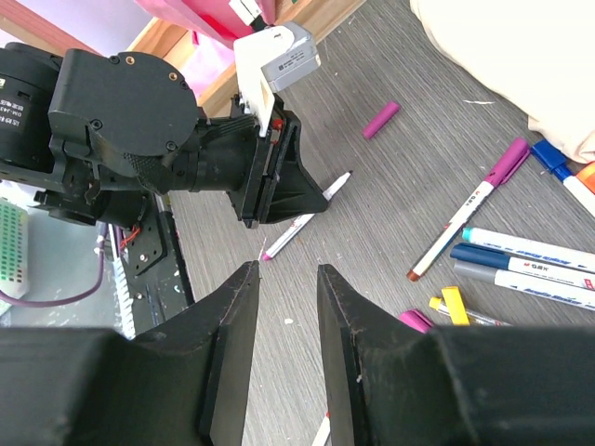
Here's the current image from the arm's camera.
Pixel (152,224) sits 520 millimetres from the camera.
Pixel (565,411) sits 30 millimetres from the camera.
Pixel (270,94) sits 256 millimetres from the camera.
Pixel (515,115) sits 298 millimetres from the camera.
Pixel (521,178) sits 286 millimetres from the camera.
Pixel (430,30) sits 324 millimetres from the camera.
